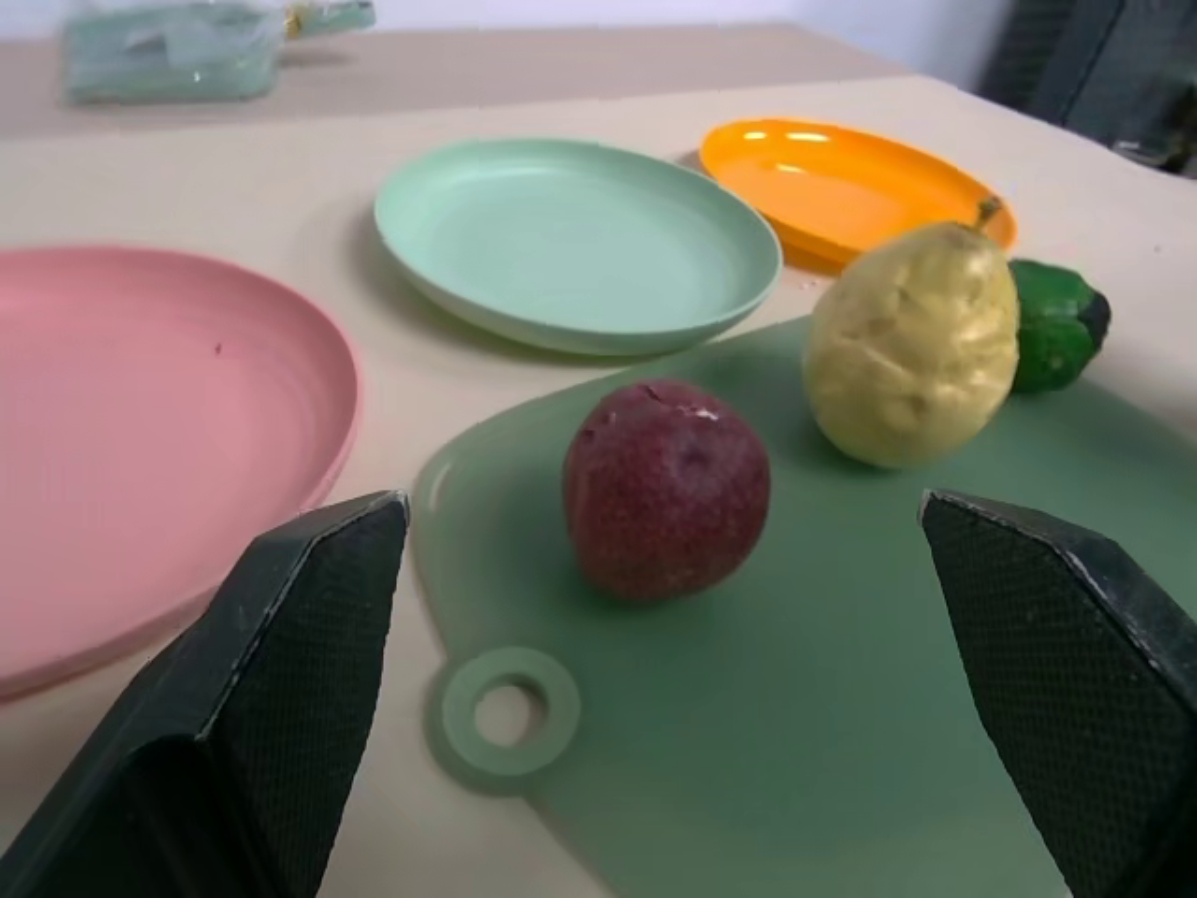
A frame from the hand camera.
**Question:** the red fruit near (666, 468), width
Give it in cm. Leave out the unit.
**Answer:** 5.4

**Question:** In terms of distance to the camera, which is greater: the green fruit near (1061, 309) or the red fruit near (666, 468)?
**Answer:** green fruit

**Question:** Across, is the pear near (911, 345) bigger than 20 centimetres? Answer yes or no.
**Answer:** no

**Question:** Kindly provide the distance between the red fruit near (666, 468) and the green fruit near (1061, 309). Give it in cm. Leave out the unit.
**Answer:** 22.0

